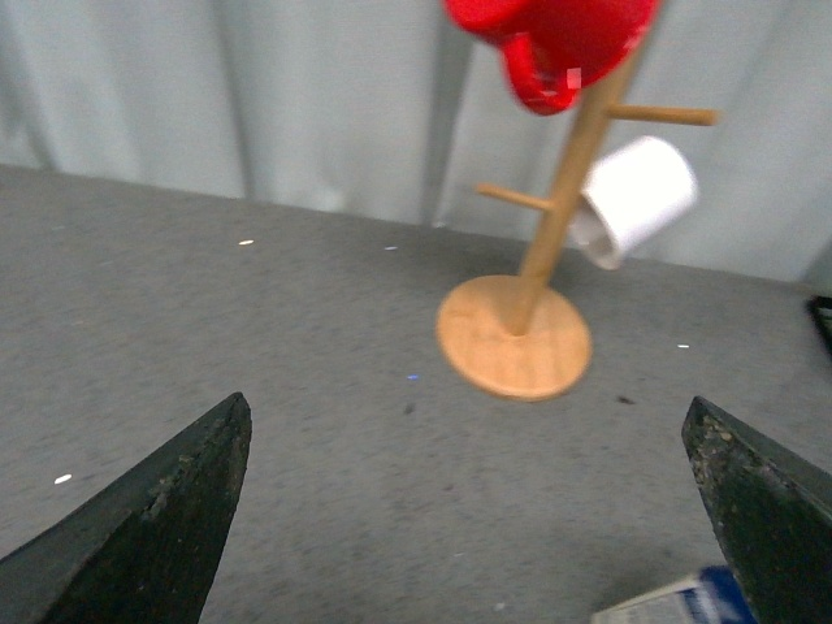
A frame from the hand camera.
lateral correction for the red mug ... right
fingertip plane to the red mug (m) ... 0.168
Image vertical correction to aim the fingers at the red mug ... up
